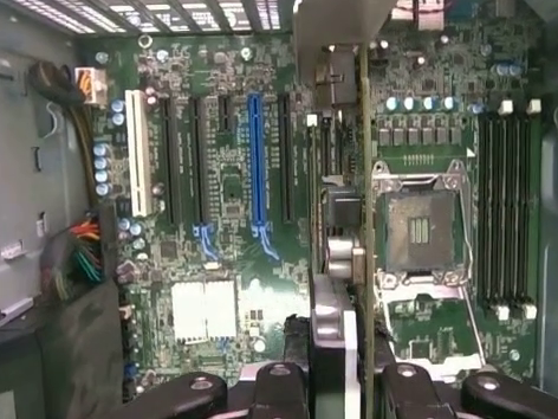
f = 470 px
(1) Locate the motherboard with one point.
Solution: 231,256
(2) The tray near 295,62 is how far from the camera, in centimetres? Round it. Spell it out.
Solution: Tray not visible
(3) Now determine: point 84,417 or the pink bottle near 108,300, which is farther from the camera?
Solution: Not visible
(4) From this vantage point, how far off is point 44,366, in centimetres? Round it. Spell it out.
Solution: Twenty-four centimetres
(5) What's the distance from my viewpoint to the processor socket, in centimetres? Round it. Spell it out.
Solution: Thirty-three centimetres
(6) the depth at point 406,278, in centimetres? Round it. Spell it out.
Solution: Thirty-four centimetres
